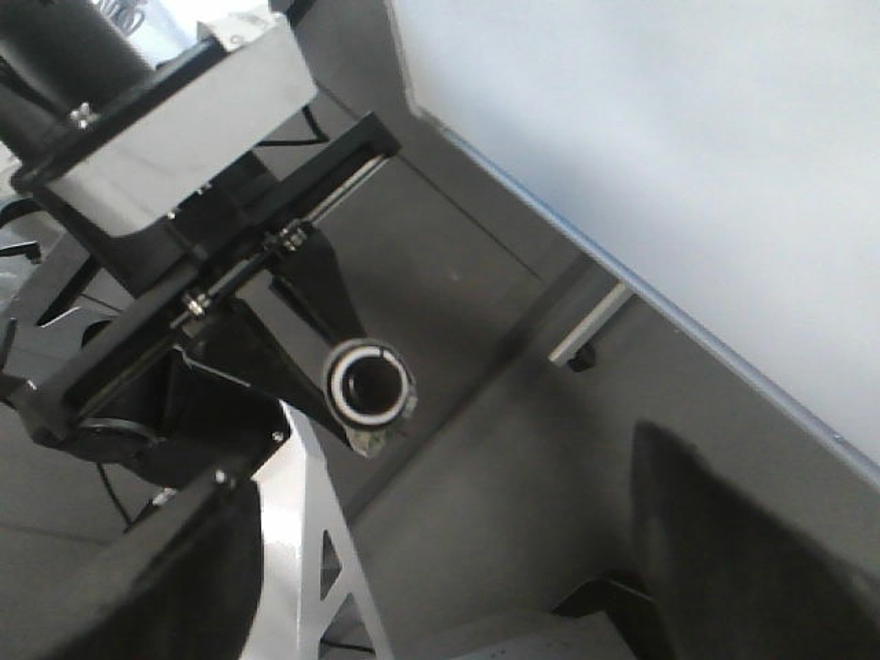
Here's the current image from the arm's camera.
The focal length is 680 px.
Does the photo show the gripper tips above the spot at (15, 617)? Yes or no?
Yes.
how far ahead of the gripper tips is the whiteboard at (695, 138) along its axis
Around 29.0 cm to go.
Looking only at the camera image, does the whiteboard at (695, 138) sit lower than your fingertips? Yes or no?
No.
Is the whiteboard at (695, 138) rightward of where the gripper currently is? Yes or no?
yes
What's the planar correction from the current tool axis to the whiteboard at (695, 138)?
It's 13.8 cm right and 3.0 cm up in the gripper's frame.
